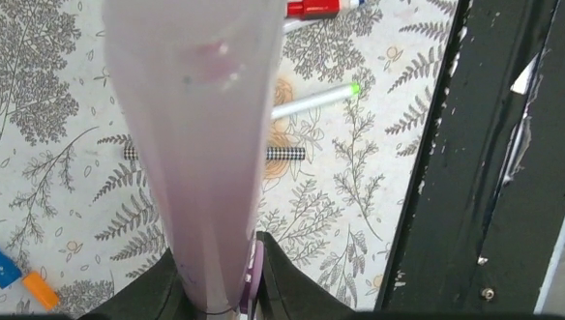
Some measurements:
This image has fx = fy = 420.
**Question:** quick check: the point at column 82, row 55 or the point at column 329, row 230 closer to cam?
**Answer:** point at column 82, row 55

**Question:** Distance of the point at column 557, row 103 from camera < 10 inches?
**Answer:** No

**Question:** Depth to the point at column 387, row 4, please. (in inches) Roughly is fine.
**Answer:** 12

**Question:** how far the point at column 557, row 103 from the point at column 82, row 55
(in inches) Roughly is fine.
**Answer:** 14

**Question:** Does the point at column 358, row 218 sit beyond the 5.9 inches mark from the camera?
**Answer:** Yes

